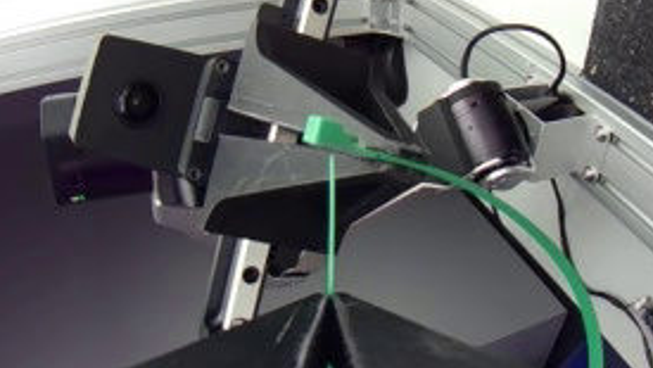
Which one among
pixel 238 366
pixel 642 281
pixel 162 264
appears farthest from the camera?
pixel 162 264

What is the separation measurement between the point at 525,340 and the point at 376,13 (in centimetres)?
119.2

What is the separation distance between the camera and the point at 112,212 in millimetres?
1743

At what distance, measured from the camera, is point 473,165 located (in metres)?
0.395

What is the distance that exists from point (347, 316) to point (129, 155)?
13.3 cm

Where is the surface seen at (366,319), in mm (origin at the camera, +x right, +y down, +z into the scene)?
(6, 21, 83)

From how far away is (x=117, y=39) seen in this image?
0.181m

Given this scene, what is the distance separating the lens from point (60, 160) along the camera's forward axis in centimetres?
22.7

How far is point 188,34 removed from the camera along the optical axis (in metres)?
0.665

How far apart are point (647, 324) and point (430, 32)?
0.429 metres

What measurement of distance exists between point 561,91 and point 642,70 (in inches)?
3.17

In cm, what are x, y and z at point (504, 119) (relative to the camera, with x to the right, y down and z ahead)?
(13.6, -4.8, 39.4)

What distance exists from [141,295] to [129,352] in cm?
20.0

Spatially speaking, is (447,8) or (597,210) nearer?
(597,210)

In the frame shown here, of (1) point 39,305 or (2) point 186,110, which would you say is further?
(1) point 39,305

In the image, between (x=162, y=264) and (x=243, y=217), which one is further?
(x=162, y=264)

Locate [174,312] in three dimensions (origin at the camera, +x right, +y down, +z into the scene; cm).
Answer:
(-43.2, 36.7, 146.6)

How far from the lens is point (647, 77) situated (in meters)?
0.369

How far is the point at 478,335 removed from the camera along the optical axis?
1.458 metres

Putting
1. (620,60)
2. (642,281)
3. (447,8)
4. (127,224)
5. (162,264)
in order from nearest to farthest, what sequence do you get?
(620,60) < (642,281) < (447,8) < (162,264) < (127,224)

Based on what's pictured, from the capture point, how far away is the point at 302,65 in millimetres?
172

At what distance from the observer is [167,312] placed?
1458mm

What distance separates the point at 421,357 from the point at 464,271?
5.485 feet
